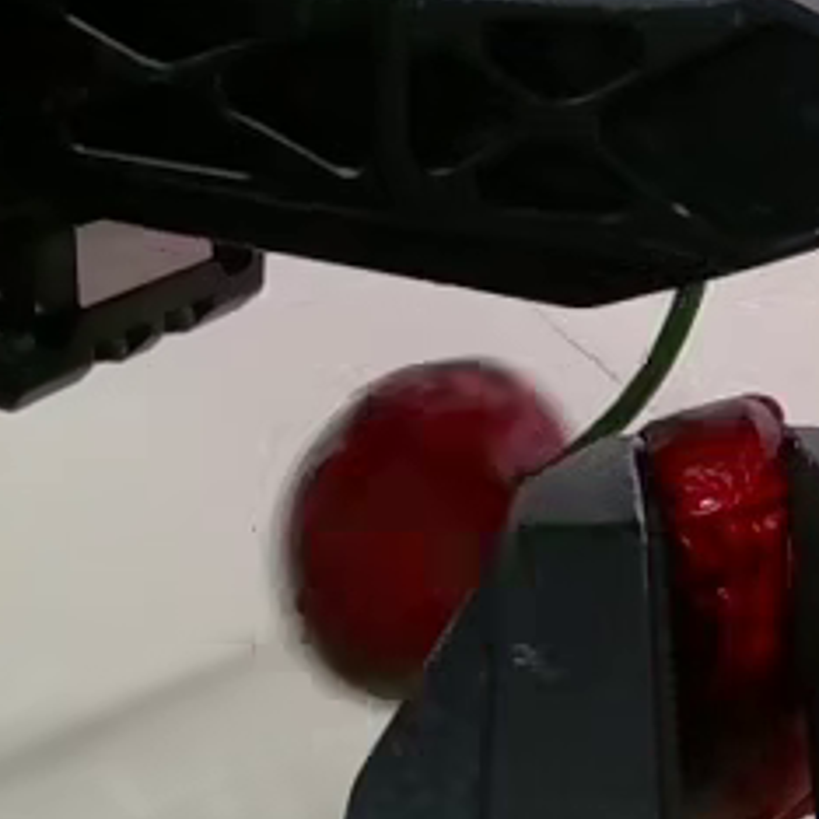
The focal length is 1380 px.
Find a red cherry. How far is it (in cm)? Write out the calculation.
Pixel: (400, 495)
Endpoints: (312, 647), (492, 364)
Size in pixels = sqrt((492 - 312)**2 + (647 - 364)**2) = 335 px
Physical size ~ 2.6 cm
Depth = focal length * physical size / size in pixels = 1380 * 2.6 / 335 = 10.7 cm
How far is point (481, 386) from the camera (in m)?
0.107
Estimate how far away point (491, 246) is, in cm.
9.9
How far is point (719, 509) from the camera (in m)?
0.087
